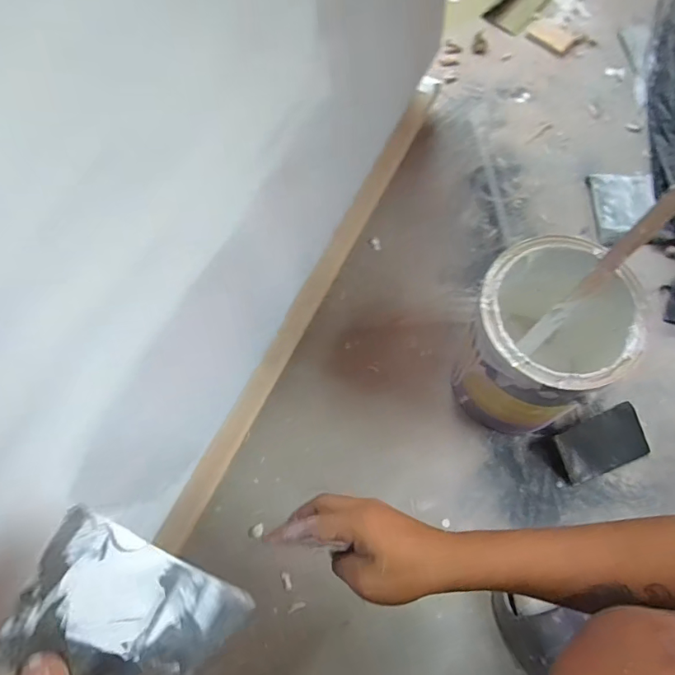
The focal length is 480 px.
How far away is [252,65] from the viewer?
36.7 centimetres

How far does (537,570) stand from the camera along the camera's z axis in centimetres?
33.0

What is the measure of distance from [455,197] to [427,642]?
0.635 m

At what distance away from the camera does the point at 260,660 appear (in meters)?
0.539

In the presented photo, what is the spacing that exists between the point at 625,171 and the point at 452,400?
0.489 metres

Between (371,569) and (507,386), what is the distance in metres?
0.225

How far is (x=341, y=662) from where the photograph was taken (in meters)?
0.529

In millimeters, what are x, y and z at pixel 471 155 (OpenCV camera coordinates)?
(228, -297, 790)

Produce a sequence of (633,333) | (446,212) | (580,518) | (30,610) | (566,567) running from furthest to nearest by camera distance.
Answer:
(446,212) > (580,518) > (633,333) > (566,567) > (30,610)

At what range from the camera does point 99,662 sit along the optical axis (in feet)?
0.812

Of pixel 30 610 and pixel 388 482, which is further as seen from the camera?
pixel 388 482

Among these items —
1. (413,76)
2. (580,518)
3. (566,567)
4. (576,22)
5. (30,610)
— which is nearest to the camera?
(30,610)

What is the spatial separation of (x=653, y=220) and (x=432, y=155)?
1.469ft

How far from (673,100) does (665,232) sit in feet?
0.834

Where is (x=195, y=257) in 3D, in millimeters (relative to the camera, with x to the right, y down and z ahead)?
(-103, -58, 381)

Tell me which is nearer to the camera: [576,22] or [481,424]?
[481,424]

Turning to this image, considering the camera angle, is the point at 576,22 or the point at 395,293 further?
the point at 576,22

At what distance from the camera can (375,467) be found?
0.614m

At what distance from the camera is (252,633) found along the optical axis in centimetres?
55.1

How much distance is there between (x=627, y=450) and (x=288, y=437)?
0.445 m

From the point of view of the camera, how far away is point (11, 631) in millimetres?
234

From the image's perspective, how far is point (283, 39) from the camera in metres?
0.382

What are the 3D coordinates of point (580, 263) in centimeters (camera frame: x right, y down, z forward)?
(27.5, -8.2, 51.2)
